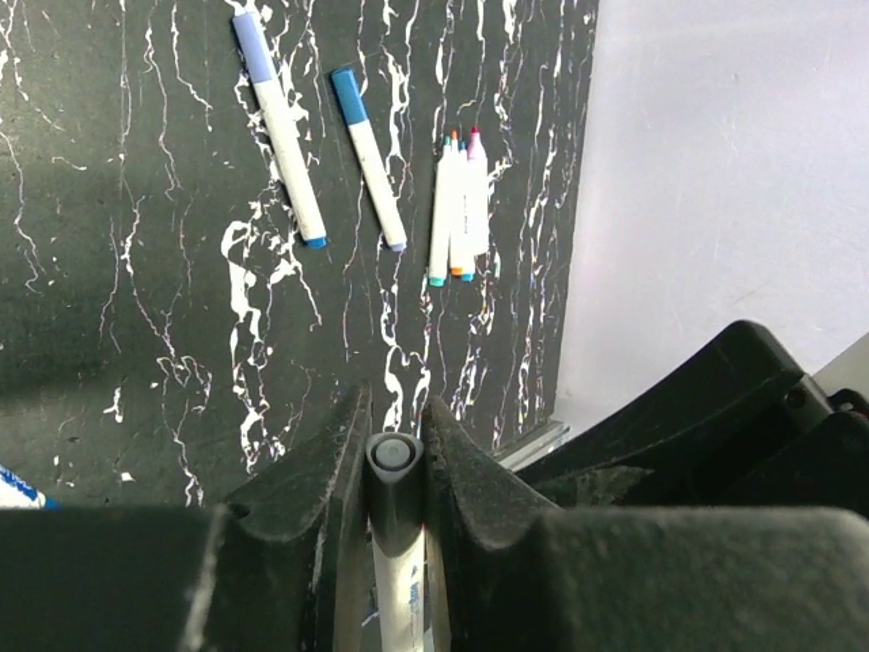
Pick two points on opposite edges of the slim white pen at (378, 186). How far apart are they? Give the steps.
Real span ≈ 12.0 cm
Edges: (340, 70), (400, 250)
Apparent span = √((400 − 340)² + (250 − 70)²) = 190 px
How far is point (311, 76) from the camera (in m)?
0.323
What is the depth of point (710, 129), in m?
0.672
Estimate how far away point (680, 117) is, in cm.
68.8
